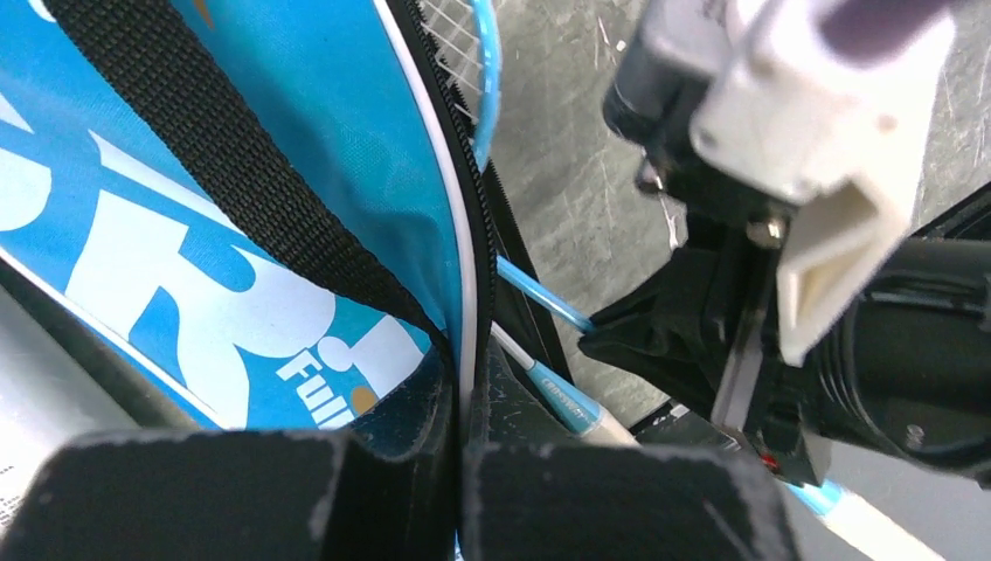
Which side of the fingers is the black strap at x=132, y=37 on, and how far over?
Answer: Roughly 6.6 centimeters to the left for the black strap at x=132, y=37.
How far must I push the gripper forward so the fingertips line up with the black strap at x=132, y=37?
Answer: 1.9 centimeters along the approach axis.
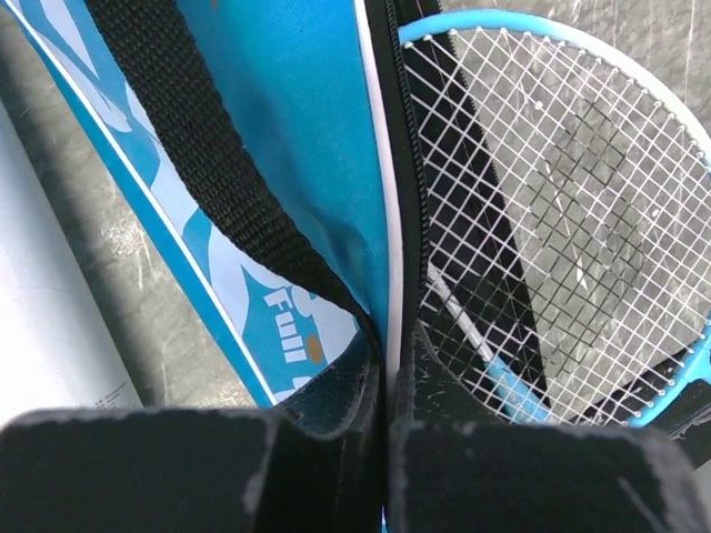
Which side of the fingers is the white tube at x=36, y=360 on, and how far over?
Answer: Roughly 19.0 centimeters to the left for the white tube at x=36, y=360.
How far must I push the gripper forward so the fingertips line up with the white tube at x=36, y=360?
Answer: 3.4 centimeters along the approach axis.
